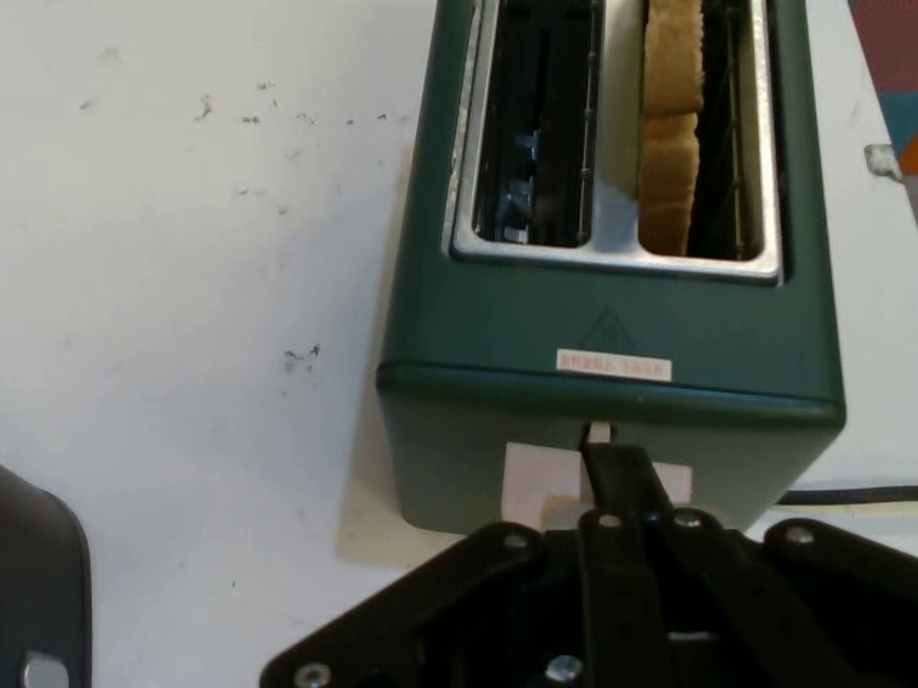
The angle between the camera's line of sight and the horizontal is 63 deg.
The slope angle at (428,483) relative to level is 89 deg.
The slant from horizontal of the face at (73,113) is 0 deg.
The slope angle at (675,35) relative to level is 34 deg.
